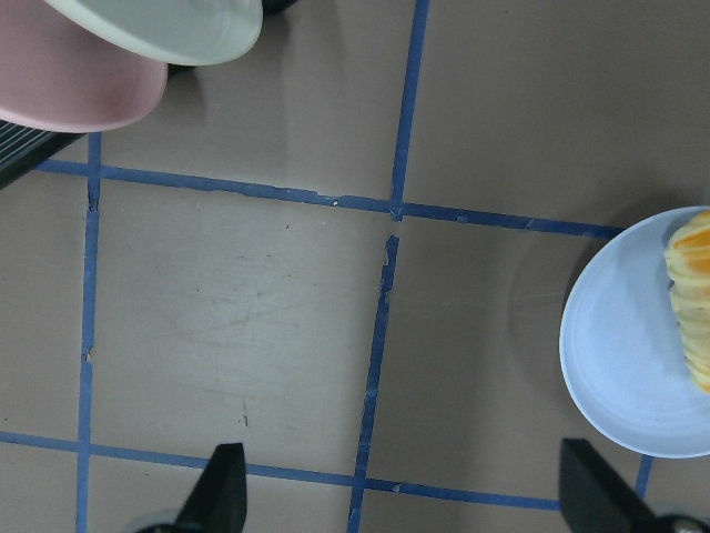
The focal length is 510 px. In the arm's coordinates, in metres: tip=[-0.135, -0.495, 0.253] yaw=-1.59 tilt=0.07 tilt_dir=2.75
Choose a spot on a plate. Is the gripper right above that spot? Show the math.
Plate: pixel (621, 354)
Spot straight below the gripper: (381, 285)
Gap right in the image: about 0.196 m
Gap up in the image: about -0.058 m
Image right, in the arm's axes = (cos(yaw), sin(yaw)) = (cos(-1.59), sin(-1.59)) = (-0.019, -1.000)
Image up, in the arm's axes = (-sin(yaw), cos(yaw)) = (1.000, -0.019)
Move = gap right * image right + gap up * image up = 0.196 * (-0.019, -1.000) + (-0.058) * (1.000, -0.019) = (-0.062, -0.195) m
New position = tip + move = (-0.135, -0.495) + (-0.062, -0.195) = (-0.197, -0.690) m
Length of the move = sqrt((-0.062)^2 + (-0.195)^2) = 0.205 m
Lined up (within 0.02 m)? 0.205 >= 0.02, so no
